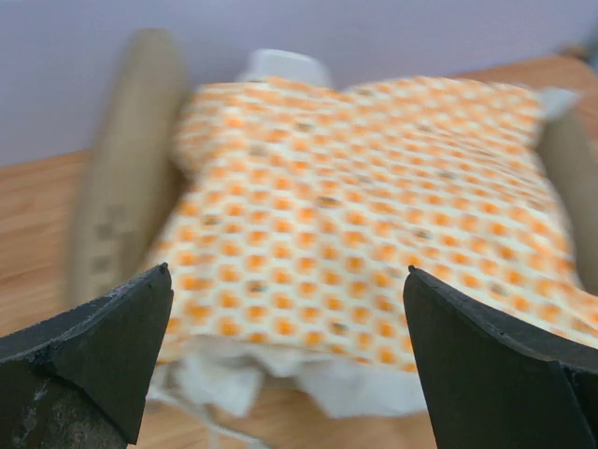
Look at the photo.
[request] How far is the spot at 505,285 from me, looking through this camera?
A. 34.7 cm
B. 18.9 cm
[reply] A
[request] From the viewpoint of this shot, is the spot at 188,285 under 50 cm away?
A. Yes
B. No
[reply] A
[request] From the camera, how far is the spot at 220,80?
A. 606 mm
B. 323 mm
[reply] A
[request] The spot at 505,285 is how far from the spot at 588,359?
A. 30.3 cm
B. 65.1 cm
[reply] A
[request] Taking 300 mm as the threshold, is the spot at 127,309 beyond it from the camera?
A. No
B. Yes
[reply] A
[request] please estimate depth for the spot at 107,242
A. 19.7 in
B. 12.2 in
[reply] B
